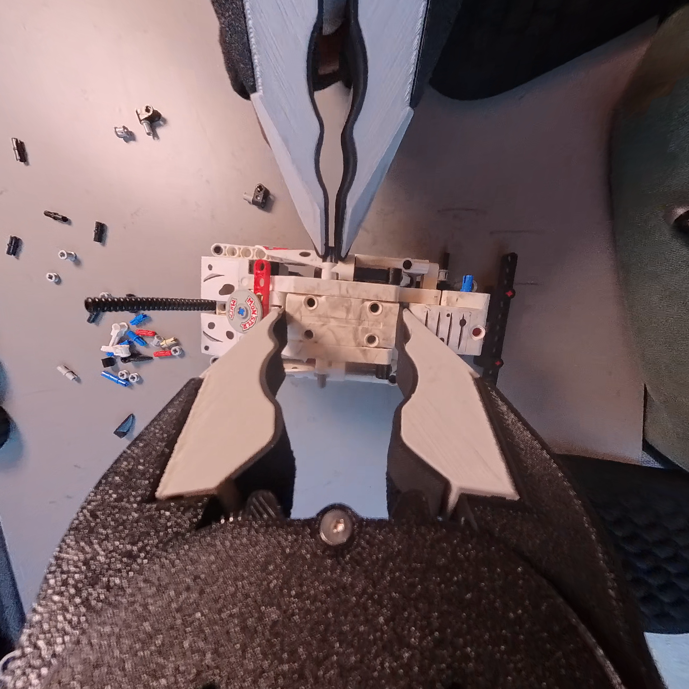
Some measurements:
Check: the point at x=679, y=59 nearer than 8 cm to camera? No.
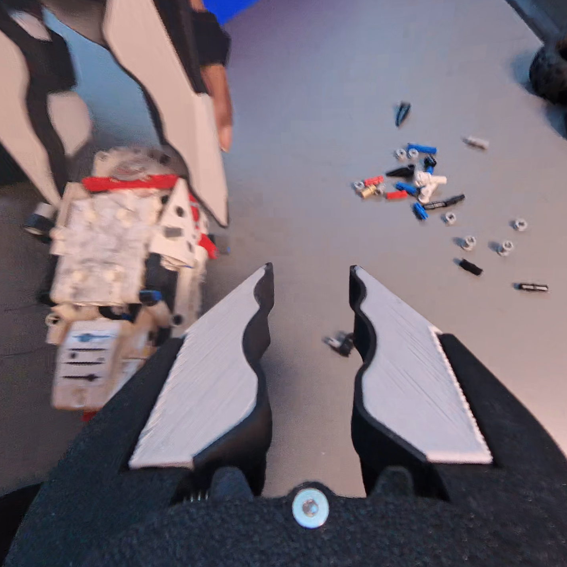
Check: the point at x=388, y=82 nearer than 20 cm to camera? No.
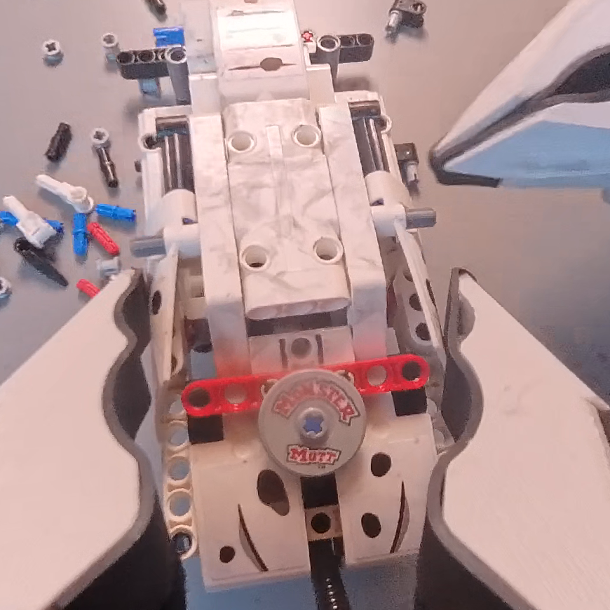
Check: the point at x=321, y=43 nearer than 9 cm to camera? No.
